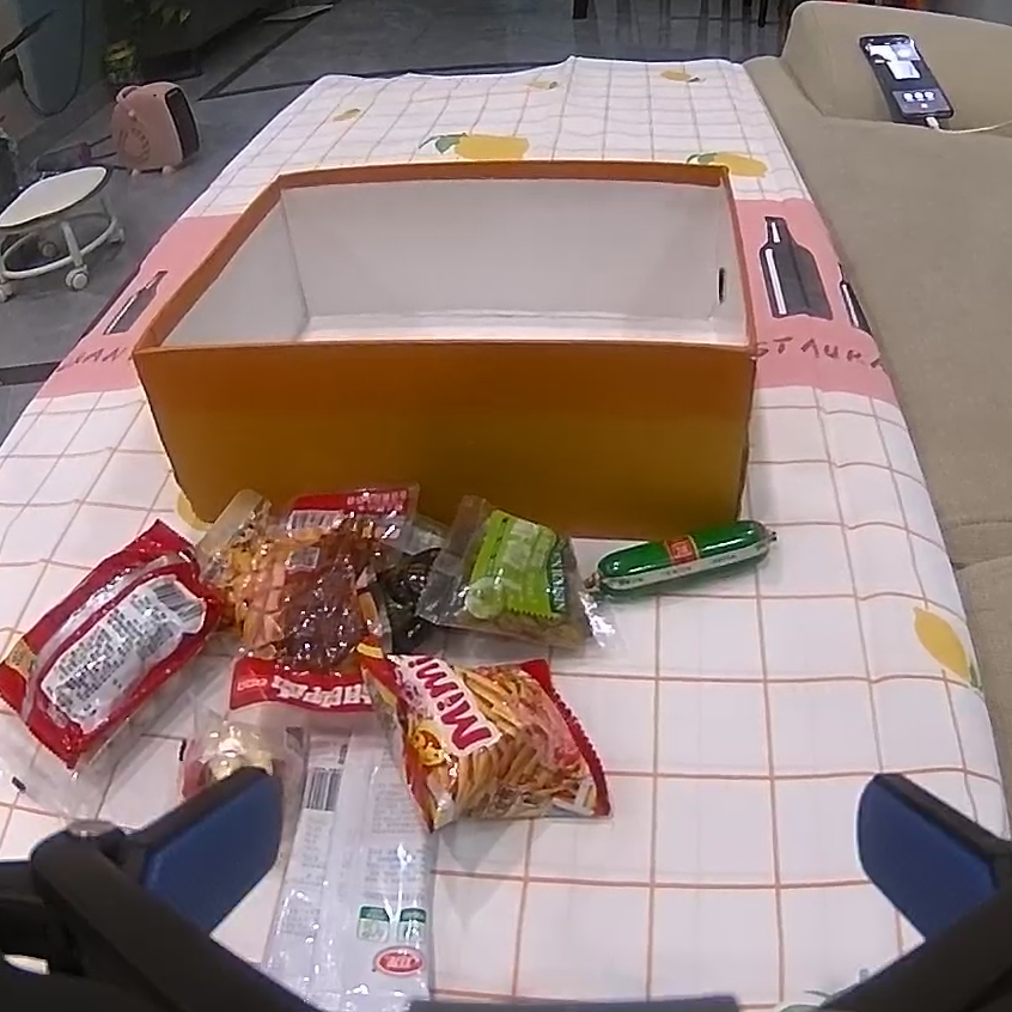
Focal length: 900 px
To drag the phone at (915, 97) away from the centre of the photo, which way should it be pulled, left or right?
right
Would the phone be on the right or left hand side of a person looking over the camera's shoulder?
right
In a depth map coloured red for near and blue for far, would the phone be bluer than the red snack packet at (144, 609)?
yes
To fill a windowsill from end to end, which would you need a smaller number of, the red snack packet at (144, 609) or the cardboard box at (569, 355)?
the cardboard box
With a depth crop keeping only points closer than some threshold, which of the phone or the green packet at (503, 572) could be kept while the other is removed?
the green packet
Reading the picture as a north-up map, is the phone further south than the green packet at (503, 572)?
no
